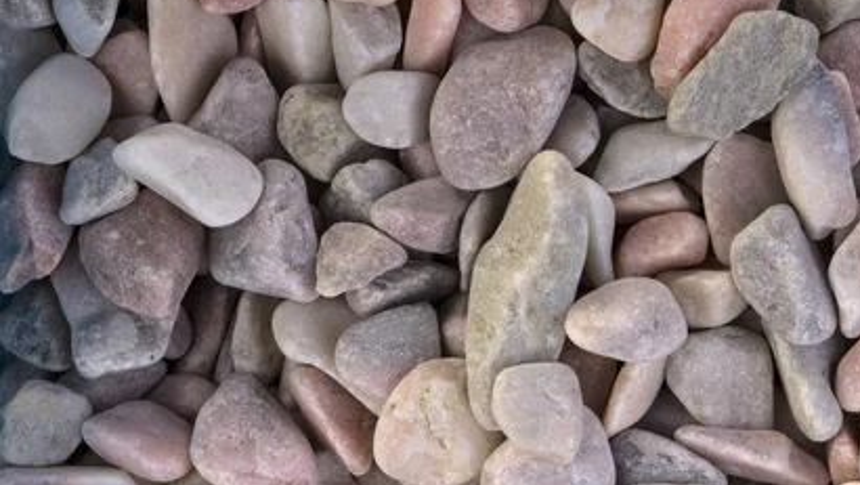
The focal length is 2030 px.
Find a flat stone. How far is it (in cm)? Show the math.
Position in the image: (525, 278)
Endpoints: (479, 420), (565, 158)
Span in the image = √((565 − 479)² + (420 − 158)²) = 276 px
Real span ≈ 6.0 cm
Distance from the camera = focal length × real span ÷ span in the image = 2030 × 6.0 ÷ 276 = 44.1 cm
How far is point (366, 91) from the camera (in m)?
0.456
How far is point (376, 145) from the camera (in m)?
0.465
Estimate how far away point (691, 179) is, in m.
0.467
